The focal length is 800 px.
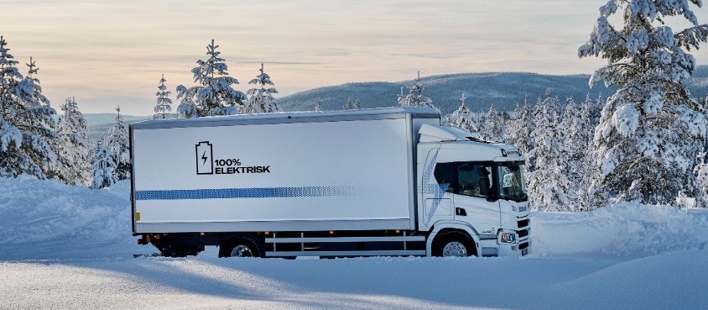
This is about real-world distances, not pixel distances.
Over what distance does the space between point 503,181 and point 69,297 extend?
922cm

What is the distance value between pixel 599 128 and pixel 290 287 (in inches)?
749

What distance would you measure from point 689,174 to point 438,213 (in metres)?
15.4

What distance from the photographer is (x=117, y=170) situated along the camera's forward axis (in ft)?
188

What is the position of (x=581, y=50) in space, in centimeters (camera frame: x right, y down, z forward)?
(845, -386, 2900)

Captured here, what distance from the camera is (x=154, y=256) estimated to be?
767 inches

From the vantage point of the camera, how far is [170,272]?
1535 cm

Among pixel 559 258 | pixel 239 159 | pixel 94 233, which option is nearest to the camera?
pixel 559 258

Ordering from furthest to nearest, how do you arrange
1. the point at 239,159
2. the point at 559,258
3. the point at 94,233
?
the point at 94,233 > the point at 239,159 > the point at 559,258

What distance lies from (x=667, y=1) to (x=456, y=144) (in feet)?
47.8

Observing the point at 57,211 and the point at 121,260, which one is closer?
the point at 121,260

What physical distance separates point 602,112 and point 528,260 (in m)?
15.8

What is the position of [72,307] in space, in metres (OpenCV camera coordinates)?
(-4.19, 2.26, 12.19)

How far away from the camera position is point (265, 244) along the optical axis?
744 inches

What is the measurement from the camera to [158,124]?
64.1 ft

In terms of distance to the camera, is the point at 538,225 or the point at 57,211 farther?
the point at 57,211

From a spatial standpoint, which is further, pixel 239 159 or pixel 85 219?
pixel 85 219

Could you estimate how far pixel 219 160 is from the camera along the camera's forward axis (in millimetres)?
18978

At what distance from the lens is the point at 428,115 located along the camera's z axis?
18.6m

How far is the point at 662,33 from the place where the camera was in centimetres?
2787

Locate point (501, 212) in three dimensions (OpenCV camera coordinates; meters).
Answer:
(3.24, 1.26, 17.33)

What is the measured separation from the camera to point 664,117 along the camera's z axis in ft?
94.0

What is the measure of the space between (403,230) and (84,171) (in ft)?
188
